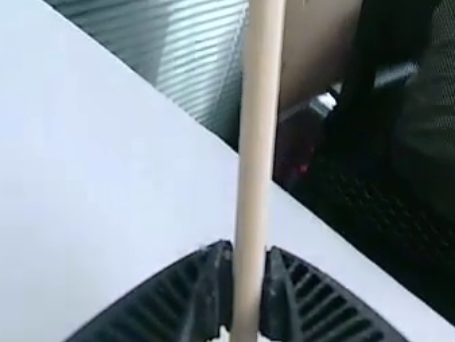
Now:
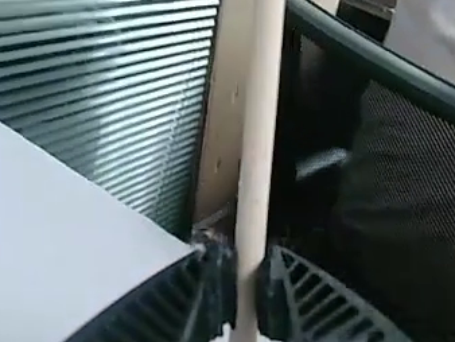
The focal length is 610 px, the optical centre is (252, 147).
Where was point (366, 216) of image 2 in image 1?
[429, 133]
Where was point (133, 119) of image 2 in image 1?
[200, 17]
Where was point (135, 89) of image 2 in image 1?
out of view
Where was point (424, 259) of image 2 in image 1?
out of view
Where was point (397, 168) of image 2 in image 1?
out of view
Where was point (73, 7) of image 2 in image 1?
out of view
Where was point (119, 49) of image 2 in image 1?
out of view
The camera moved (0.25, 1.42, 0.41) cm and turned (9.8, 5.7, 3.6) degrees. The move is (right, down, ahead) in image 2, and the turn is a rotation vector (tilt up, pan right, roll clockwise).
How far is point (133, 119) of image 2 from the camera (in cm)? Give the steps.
Match in image 1: (200, 17)
Lens distortion: small
With the camera's turn undone = (200, 17) rotated by (-9.8, -5.7, -3.6) degrees = (135, 128)
Shift in y = 128 - 119 = 9 px, too small to triangulate
Estimated depth ≈ 103.8 cm
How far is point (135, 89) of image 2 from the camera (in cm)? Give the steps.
Match in image 1: out of view, so can't triangulate
Estimated depth ≈ 101.1 cm
